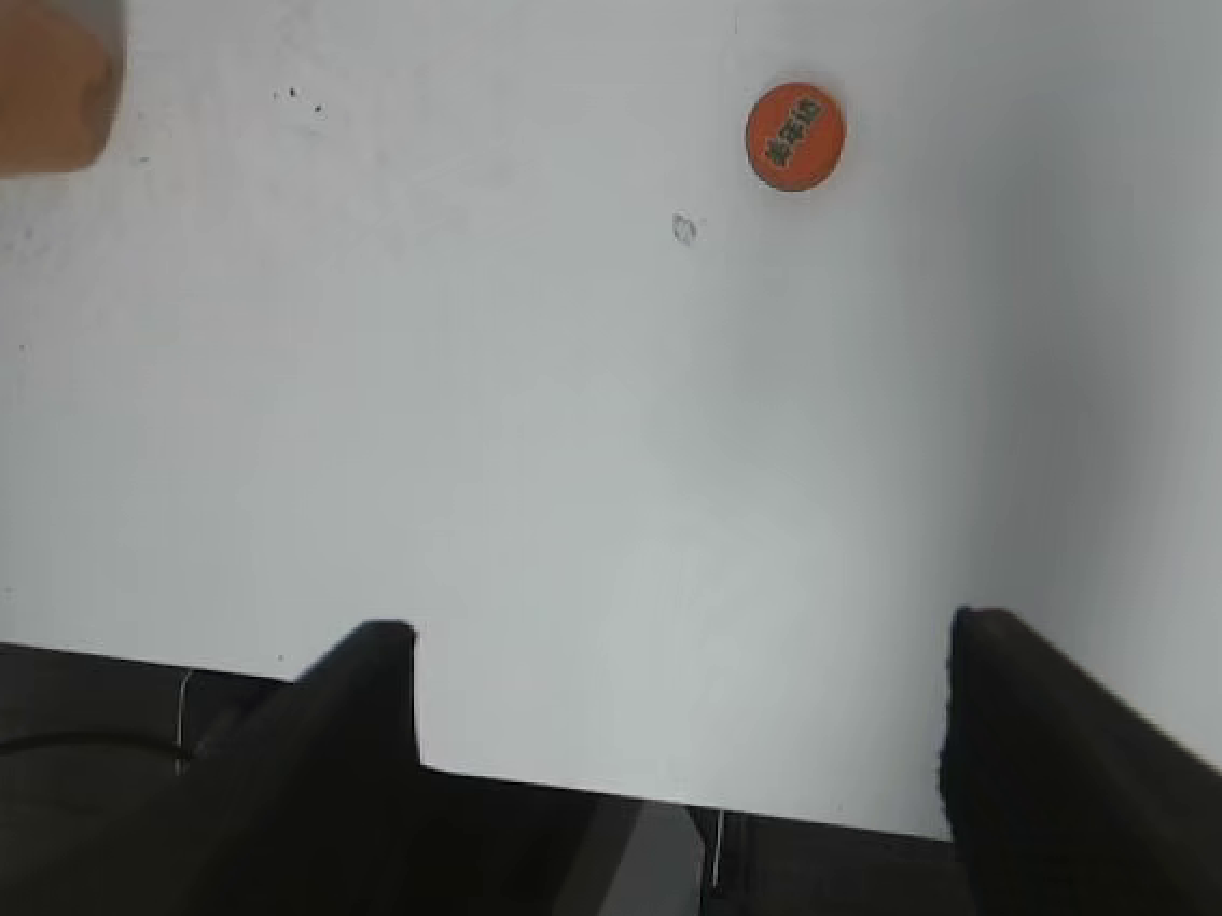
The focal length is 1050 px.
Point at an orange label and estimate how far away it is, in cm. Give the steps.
Position in the image: (798, 128)
Endpoints: (782, 187), (807, 85)
Size in the image = √((807 - 782)² + (187 - 85)²) = 105 px
Real size ≈ 2.9 cm
Distance = focal length · real size / size in the image = 1050 · 2.9 / 105 = 29.0 cm
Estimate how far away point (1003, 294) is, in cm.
31.5
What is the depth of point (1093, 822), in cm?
8.3
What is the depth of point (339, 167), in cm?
33.5
